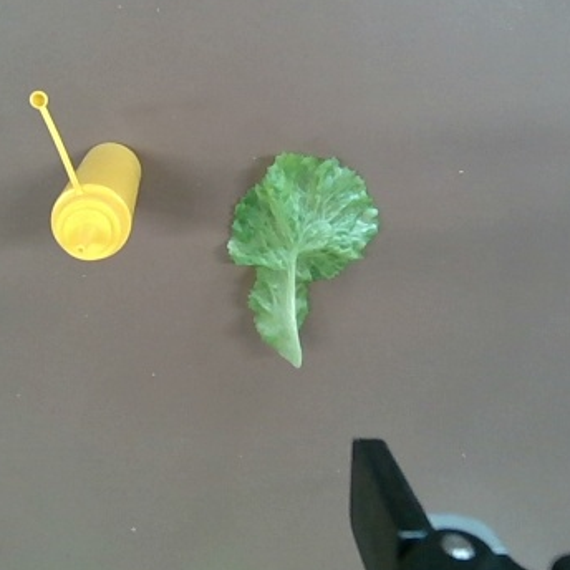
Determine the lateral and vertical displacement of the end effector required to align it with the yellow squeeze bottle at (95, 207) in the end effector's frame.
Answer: 53 mm left and 43 mm up
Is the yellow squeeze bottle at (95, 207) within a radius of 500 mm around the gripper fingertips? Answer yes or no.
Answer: yes
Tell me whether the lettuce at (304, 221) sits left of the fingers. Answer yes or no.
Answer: no
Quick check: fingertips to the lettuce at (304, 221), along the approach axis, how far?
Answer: 352 mm
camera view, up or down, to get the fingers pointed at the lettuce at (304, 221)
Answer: up
